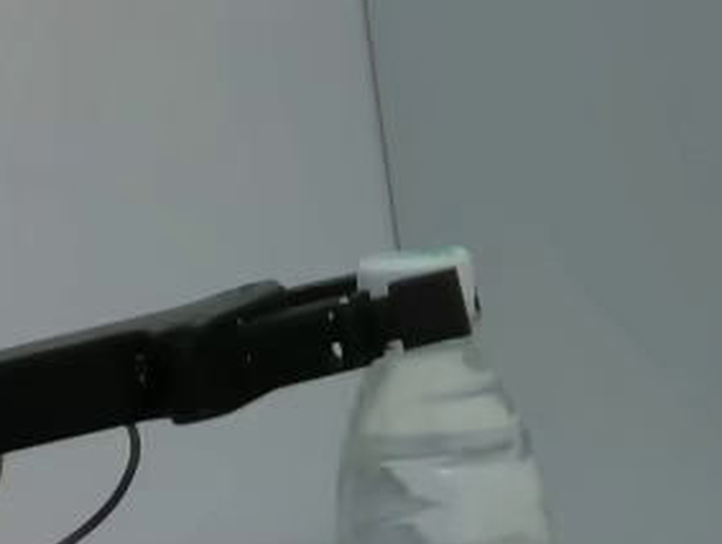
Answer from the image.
(1) What is the distance between the spot at pixel (144, 537) and the spot at pixel (292, 49), measured point to point? [millimetres] Leave out the unit.
Solution: 299
(2) What is the distance between the spot at pixel (77, 317) and the spot at pixel (549, 182), measured point to point? [millimetres] Leave out the unit.
Solution: 277
(3) What is the distance between the spot at pixel (488, 269) and the spot at pixel (29, 399), measured point to point? [millimetres] Leave out the unit.
Solution: 456
(4) Which is more close to camera, the spot at pixel (549, 182) or the spot at pixel (29, 399)?
Solution: spot at pixel (29, 399)
(5) i need the depth for the spot at pixel (488, 269)
[millimetres] Leave out the unit.
Solution: 872
(6) What depth does the camera see the spot at pixel (162, 118) at? [millimetres] Leave out the unit.
Solution: 892
